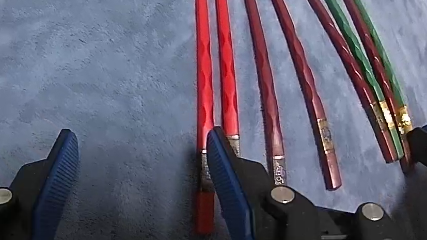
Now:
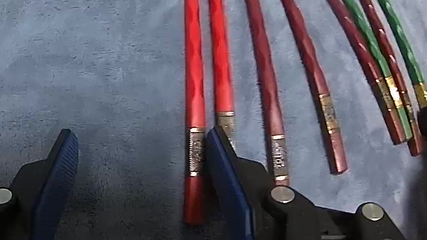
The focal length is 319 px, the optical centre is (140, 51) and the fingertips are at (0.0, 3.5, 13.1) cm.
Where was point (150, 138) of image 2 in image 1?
[166, 158]
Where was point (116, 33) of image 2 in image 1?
[136, 64]
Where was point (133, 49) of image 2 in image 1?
[151, 79]
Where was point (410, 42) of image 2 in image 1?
[402, 68]
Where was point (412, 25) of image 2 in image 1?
[407, 51]
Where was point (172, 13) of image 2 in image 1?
[186, 47]
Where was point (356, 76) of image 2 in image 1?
[351, 101]
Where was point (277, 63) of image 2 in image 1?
[279, 91]
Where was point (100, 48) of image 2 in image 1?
[122, 78]
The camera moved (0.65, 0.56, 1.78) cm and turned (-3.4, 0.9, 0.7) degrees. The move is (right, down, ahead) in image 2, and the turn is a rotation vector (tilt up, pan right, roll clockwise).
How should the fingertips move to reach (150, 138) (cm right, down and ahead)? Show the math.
Match in image 1: (166, 158)
Lens distortion: too large to triangulate
Depth ≈ 12.7 cm
Right of the camera = (x − centre x) × depth ÷ focal length = (150 − 140) × 12.7 ÷ 319 = 0.4 cm
Down from the camera = (y − centre y) × depth ÷ focal length = (138 − 51) × 12.7 ÷ 319 = 3.5 cm
Offset = (right, down, depth) − fingertips = (0.4, 3.5, 12.7) − (0.0, 3.5, 13.1) = (0.4, 0.0, -0.4) cm
Between the fingers? yes
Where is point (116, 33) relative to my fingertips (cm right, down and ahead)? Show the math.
Match in image 1: (136, 64)
Lens distortion: small
Without the rotation = (136, 64) rotated by (3.4, -0.9, -0.7) degrees = (131, 45)
Disparity in x = 131 − 116 = 15 px
Pixels from centre = 131 − 140 = -9 px
Depth = (focal length × move right − pixels from centre × move ahead) ÷ disparity = (319 × 0.65 − (-9) × 1.78) ÷ 15 = (207.35 − (-16.02)) ÷ 15 = 223.37 ÷ 15 = 14.9 cm
Right of the camera = (x − centre x) × depth ÷ focal length = (116 − 140) × 14.9 ÷ 319 = -1.1 cm
Down from the camera = (y − centre y) × depth ÷ focal length = (33 − 51) × 14.9 ÷ 319 = -0.8 cm
Offset = (right, down, depth) − fingertips = (-1.1, -0.8, 14.9) − (0.0, 3.5, 13.1) = (-1.1, -4.3, 1.8) cm
Between the fingers? no
